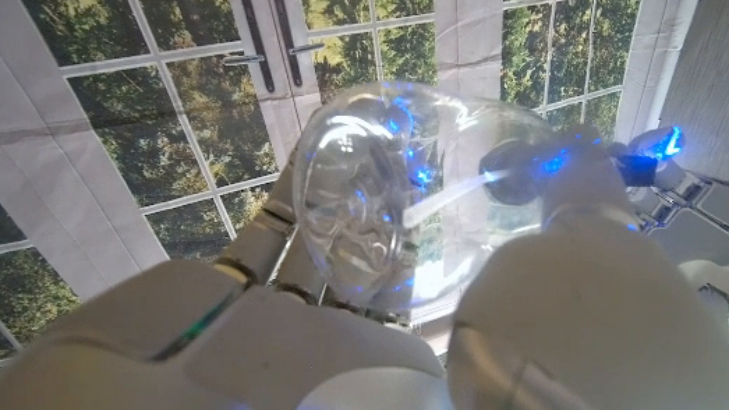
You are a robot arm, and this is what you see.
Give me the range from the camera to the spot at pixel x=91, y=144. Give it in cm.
Close to 49.6 cm.
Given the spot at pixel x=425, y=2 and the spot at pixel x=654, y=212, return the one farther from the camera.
I'd go with the spot at pixel x=425, y=2.
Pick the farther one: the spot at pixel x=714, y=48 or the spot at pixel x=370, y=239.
It would be the spot at pixel x=714, y=48.
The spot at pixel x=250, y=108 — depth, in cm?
Estimated at 54.0 cm.
